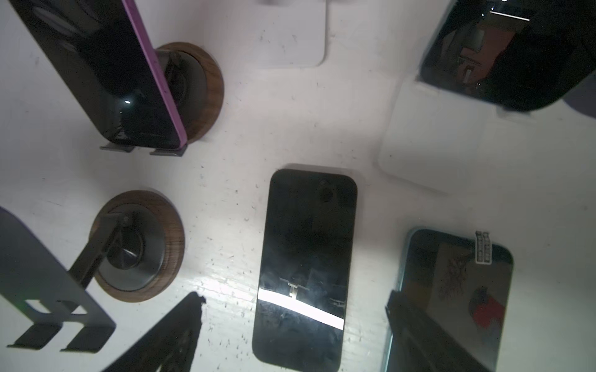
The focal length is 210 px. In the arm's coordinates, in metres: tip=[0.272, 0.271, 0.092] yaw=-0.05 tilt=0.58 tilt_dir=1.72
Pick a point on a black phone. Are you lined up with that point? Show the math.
Black phone: pixel (306, 264)
Going straight down, the gripper lands at: (309, 262)
Gap right in the image: about -0.003 m
Gap up in the image: about -0.002 m
Image right, in the arm's axes = (cos(yaw), sin(yaw)) = (cos(-0.05), sin(-0.05)) = (0.999, -0.050)
Image up, in the arm's axes = (-sin(yaw), cos(yaw)) = (0.050, 0.999)
Move = gap right * image right + gap up * image up = -0.003 * (0.999, -0.050) + (-0.002) * (0.050, 0.999) = (-0.003, -0.002) m
Target = tip + move = (0.272, 0.271) + (-0.003, -0.002) = (0.269, 0.269) m
Length of the move = sqrt((-0.003)^2 + (-0.002)^2) = 0.004 m
Lined up (within 0.02 m)? 0.004 < 0.02, so yes
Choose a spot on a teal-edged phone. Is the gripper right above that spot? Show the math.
Teal-edged phone: pixel (458, 283)
Going straight down, the gripper lands at: (309, 262)
Gap right in the image: about 0.109 m
Gap up in the image: about -0.009 m
Image right, in the arm's axes = (cos(yaw), sin(yaw)) = (cos(-0.05), sin(-0.05)) = (0.999, -0.050)
Image up, in the arm's axes = (-sin(yaw), cos(yaw)) = (0.050, 0.999)
Move = gap right * image right + gap up * image up = 0.109 * (0.999, -0.050) + (-0.009) * (0.050, 0.999) = (0.108, -0.014) m
Target = tip + move = (0.272, 0.271) + (0.108, -0.014) = (0.380, 0.257) m
Length of the move = sqrt(0.108^2 + (-0.014)^2) = 0.109 m
Lined up (within 0.02 m)? 0.109 >= 0.02, so no
